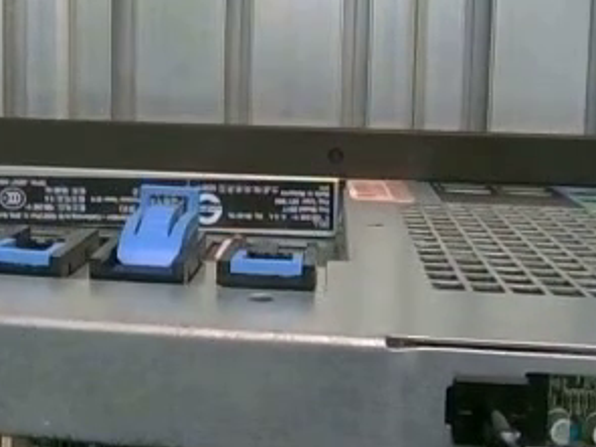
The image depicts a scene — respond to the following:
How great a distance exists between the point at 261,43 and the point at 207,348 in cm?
17.9

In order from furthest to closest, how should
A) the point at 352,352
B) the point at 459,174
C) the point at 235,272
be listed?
the point at 459,174 > the point at 235,272 > the point at 352,352

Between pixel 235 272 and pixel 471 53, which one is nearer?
pixel 235 272

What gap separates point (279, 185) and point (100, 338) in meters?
0.152

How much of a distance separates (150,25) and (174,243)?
0.505ft

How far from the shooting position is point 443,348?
10.6 centimetres

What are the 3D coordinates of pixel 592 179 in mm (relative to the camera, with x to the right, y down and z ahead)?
(91, -14, 252)

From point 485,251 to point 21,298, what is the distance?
89 millimetres

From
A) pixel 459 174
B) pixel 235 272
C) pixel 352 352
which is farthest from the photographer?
pixel 459 174

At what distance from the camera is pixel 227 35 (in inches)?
10.62

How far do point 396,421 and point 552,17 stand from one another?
19.5 cm

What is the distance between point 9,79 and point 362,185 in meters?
0.132

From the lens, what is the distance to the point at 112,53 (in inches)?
10.66

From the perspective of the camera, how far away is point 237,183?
256 millimetres

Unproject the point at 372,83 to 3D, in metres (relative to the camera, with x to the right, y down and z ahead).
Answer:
(0.025, -0.047, 0.269)

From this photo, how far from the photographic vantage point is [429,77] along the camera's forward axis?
0.268 meters

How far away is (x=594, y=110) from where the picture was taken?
0.267 metres

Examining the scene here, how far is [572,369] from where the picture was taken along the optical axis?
106 millimetres

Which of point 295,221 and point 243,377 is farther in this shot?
point 295,221

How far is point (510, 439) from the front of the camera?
9.6cm

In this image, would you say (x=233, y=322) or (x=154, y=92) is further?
(x=154, y=92)

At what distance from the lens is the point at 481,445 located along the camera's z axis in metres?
0.108

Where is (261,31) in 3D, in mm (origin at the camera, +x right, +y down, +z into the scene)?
(-13, -66, 267)
